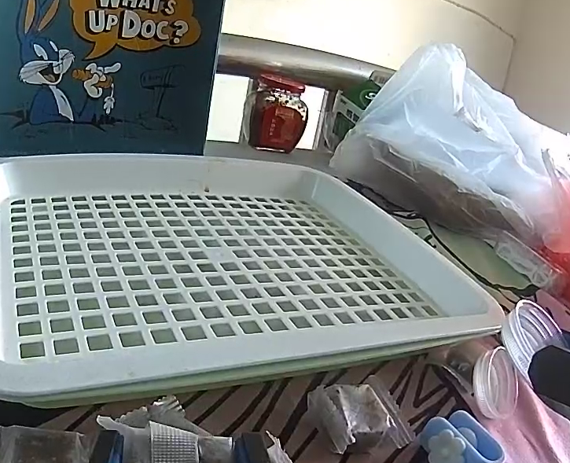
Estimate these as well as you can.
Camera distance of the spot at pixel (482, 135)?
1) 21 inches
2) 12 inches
1

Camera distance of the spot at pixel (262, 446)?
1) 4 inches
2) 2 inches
1

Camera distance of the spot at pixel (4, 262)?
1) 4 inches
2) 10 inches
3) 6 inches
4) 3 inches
2

